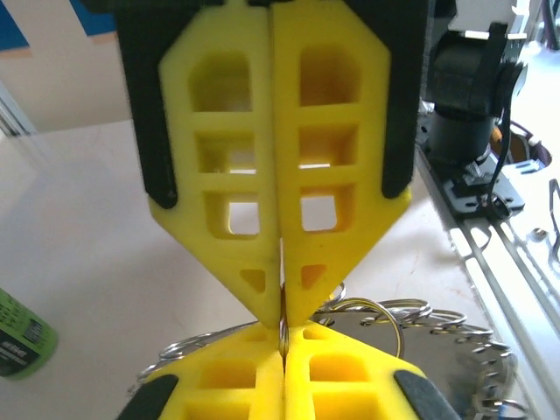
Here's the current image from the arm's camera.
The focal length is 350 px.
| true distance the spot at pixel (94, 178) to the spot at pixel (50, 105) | 326 mm |
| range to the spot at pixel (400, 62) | 57 mm |
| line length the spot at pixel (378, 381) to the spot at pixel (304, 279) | 23 mm |
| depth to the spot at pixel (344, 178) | 64 mm |
